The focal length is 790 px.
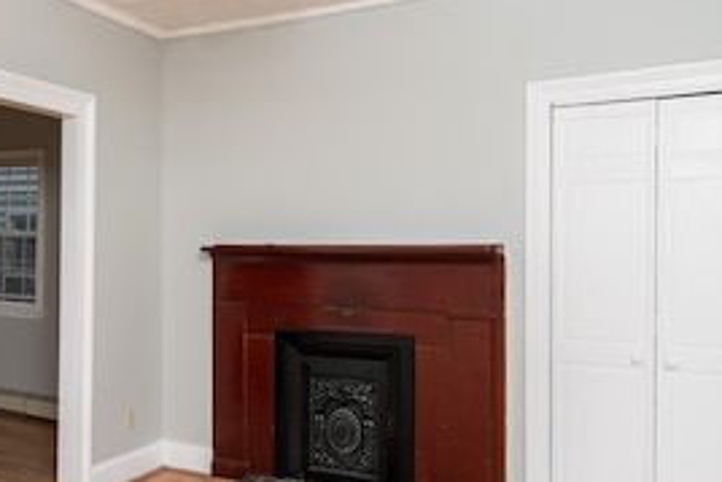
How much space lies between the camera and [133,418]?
4.24 metres

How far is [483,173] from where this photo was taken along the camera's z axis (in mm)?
3977

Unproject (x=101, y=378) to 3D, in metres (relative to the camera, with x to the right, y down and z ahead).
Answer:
(-1.37, 0.73, 3.97)

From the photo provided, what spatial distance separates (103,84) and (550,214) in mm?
2286

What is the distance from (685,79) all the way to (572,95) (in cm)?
42

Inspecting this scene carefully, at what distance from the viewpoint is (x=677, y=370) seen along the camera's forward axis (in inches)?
145

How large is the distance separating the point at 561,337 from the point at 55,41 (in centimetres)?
274

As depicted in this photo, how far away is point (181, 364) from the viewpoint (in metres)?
4.48

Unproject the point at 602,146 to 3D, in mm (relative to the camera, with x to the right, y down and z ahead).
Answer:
(999, -404, 3804)

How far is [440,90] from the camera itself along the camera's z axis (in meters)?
4.05

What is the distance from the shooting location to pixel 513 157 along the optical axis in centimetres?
393

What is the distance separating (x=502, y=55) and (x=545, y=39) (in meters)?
0.19

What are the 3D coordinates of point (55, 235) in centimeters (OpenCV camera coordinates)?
(-244, -5, 596)

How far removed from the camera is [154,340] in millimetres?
4435

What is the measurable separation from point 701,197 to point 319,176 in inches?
67.1

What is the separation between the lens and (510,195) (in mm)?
3932

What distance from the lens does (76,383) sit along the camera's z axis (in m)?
3.81

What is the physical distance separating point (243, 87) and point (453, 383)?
1.94m
